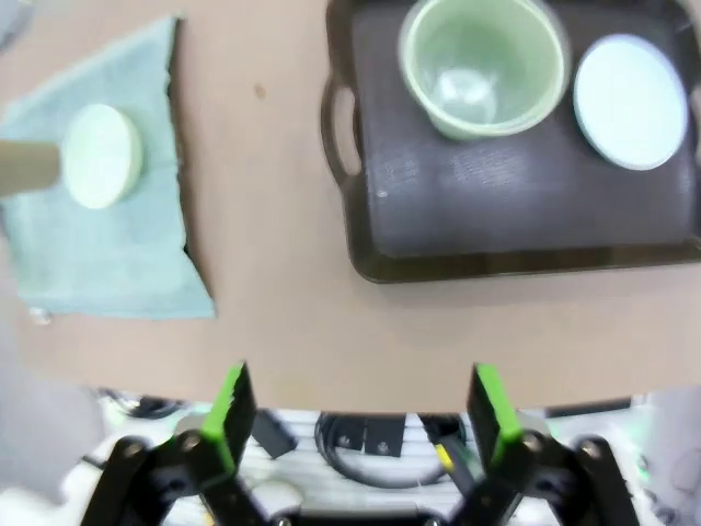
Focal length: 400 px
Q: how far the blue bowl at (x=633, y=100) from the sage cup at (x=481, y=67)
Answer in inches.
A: 5.4 in.
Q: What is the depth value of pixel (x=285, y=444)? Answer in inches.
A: 24.7 in.
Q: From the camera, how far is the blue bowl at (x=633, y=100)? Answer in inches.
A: 10.1 in.
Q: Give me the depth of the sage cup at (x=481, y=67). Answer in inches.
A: 11.4 in.
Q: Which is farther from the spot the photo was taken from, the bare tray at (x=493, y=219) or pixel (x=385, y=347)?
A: Pixel (x=385, y=347).
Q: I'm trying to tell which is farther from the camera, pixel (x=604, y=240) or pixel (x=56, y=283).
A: Pixel (x=56, y=283).
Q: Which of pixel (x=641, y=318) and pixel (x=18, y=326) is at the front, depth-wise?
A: Pixel (x=641, y=318).
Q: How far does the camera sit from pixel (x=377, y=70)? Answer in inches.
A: 13.4 in.
